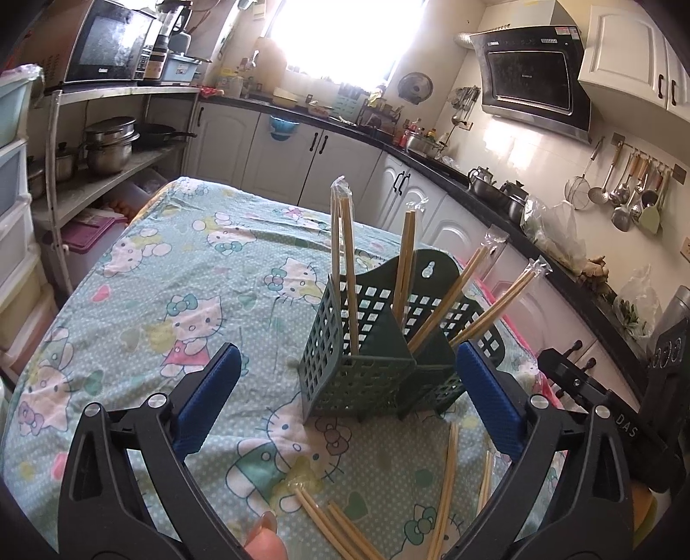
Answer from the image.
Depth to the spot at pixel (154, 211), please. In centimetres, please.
Around 37.7 cm

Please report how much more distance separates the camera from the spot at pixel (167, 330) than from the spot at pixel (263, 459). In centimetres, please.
Around 6.3 cm

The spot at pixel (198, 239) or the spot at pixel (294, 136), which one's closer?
The spot at pixel (198, 239)

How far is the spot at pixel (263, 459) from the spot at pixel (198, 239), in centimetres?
Around 33.4 cm

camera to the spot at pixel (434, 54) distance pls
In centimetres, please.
Around 162.1 cm

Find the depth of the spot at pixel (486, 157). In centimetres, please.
Around 143.7 cm

